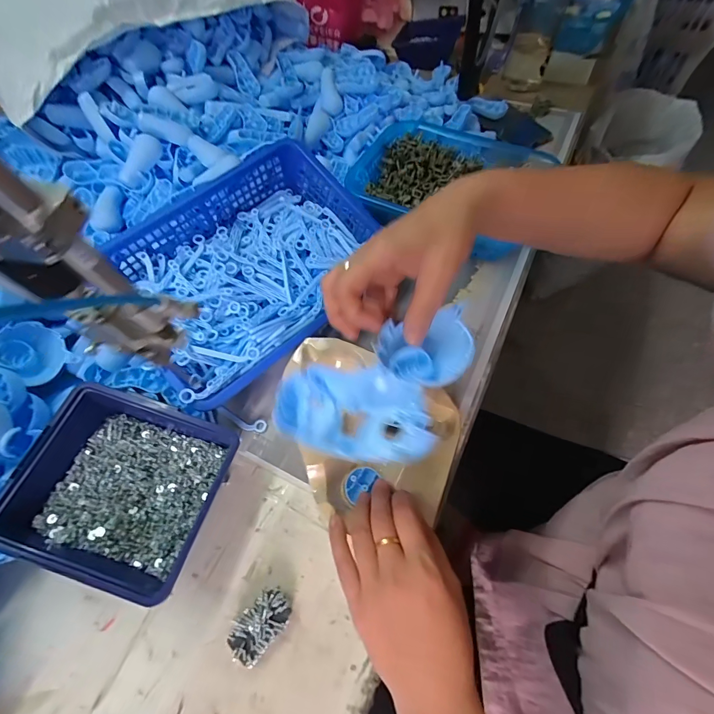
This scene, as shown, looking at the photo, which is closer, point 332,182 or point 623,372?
point 332,182

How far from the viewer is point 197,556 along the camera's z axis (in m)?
0.337

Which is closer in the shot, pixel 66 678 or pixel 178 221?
pixel 66 678

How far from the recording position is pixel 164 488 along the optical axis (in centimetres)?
34.5

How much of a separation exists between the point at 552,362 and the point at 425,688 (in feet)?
3.889

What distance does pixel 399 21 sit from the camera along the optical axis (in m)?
0.835

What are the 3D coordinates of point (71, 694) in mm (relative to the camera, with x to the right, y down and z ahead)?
(-235, 278, 297)

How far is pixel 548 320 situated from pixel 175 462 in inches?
50.29

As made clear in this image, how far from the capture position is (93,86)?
0.483 meters

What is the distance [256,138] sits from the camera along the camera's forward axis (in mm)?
502

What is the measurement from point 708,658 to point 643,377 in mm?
1227

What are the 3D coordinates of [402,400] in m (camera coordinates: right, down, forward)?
(0.035, 0.033, 0.275)

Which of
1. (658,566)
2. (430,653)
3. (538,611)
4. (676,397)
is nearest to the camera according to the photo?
(658,566)

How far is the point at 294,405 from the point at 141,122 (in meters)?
0.444

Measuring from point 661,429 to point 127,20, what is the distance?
1485 millimetres

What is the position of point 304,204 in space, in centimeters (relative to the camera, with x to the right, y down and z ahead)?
(-6.8, -19.9, 47.1)

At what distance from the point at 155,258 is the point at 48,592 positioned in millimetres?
345

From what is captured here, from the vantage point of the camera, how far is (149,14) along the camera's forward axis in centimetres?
47.4

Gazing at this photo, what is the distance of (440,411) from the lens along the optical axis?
356 mm

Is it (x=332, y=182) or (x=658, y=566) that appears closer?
(x=658, y=566)

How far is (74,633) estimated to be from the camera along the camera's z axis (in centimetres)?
31.4

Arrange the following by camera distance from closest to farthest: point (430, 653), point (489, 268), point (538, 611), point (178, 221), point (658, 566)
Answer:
point (658, 566), point (430, 653), point (538, 611), point (178, 221), point (489, 268)

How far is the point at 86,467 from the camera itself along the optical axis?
33.9 cm
